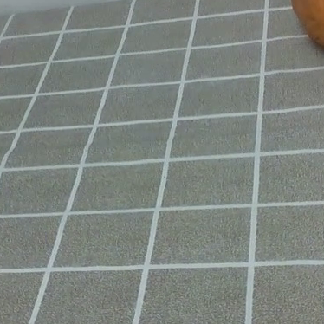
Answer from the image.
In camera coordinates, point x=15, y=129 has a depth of 45.4 centimetres.
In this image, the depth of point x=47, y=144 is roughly 43.7 centimetres.
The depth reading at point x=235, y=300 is 32.3 centimetres.
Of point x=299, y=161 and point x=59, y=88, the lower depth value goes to point x=299, y=161.
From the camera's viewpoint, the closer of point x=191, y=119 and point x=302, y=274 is point x=302, y=274.
